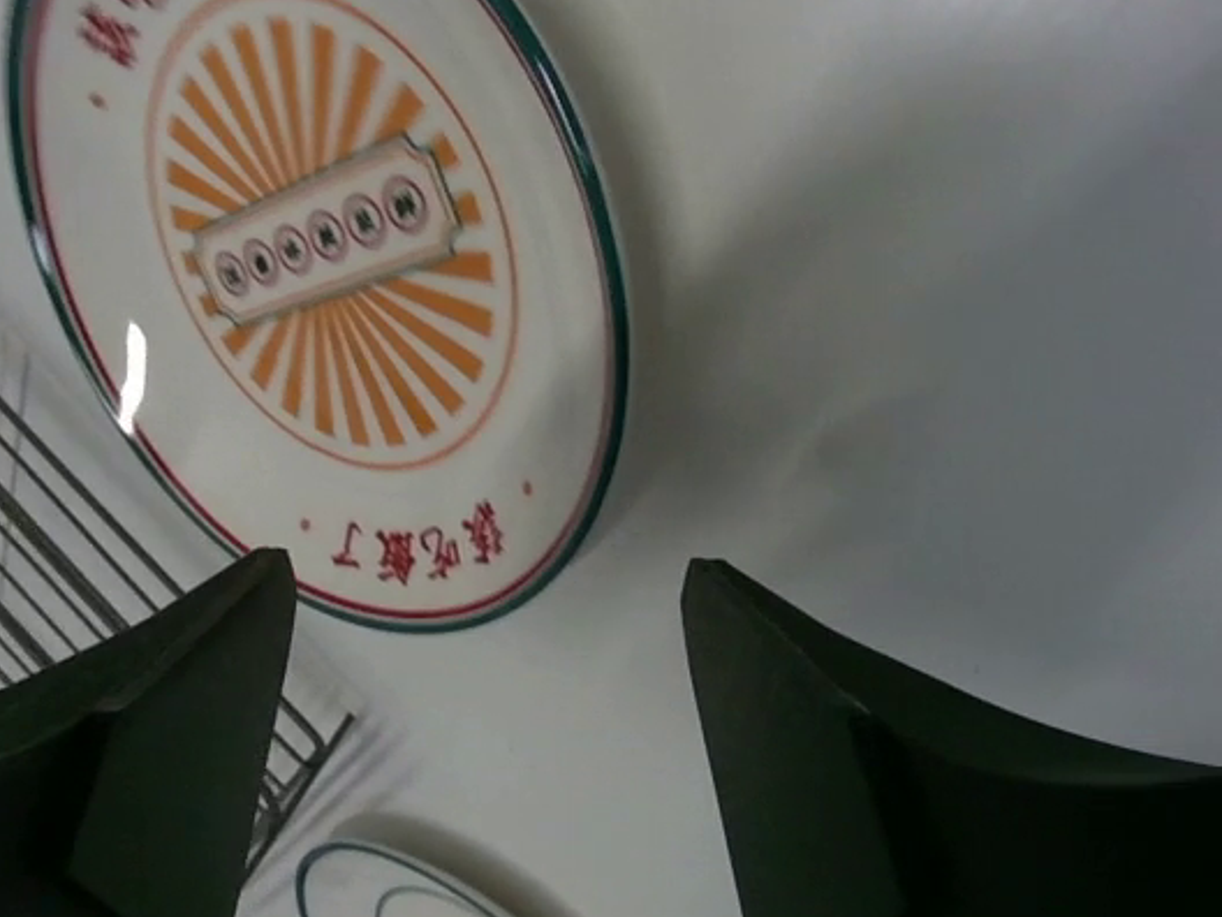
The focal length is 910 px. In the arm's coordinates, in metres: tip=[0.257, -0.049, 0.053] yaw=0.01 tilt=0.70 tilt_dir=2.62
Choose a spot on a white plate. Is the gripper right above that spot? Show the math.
White plate: at (313, 195)
Where the gripper would land: (670, 413)
Gap right in the picture: about -0.101 m
Gap up in the picture: about 0.033 m
Picture right, in the arm's axes = (cos(yaw), sin(yaw)) = (cos(0.01), sin(0.01)) = (1.000, 0.010)
Picture up, in the arm's axes = (-sin(yaw), cos(yaw)) = (-0.010, 1.000)
Move = gap right * picture right + gap up * picture up = -0.101 * (1.000, 0.010) + 0.033 * (-0.010, 1.000) = (-0.101, 0.032) m
Goal = tip + move = (0.257, -0.049) + (-0.101, 0.032) = (0.156, -0.017) m
Length of the move = sqrt((-0.101)^2 + 0.032^2) = 0.106 m
Lined up (within 0.02 m)? 0.106 >= 0.02, so no
